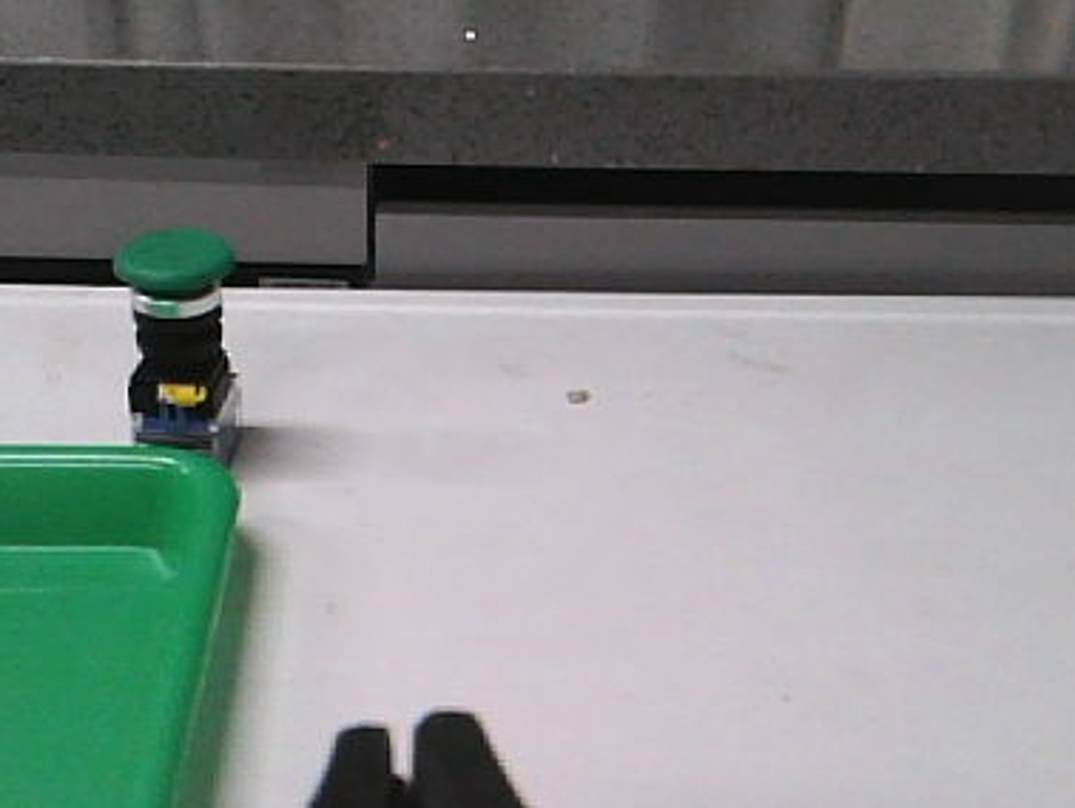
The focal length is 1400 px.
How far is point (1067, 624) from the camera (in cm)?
40.7
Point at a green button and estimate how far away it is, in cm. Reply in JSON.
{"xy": [174, 263], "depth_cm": 44.0}
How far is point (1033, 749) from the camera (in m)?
0.36
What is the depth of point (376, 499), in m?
0.46
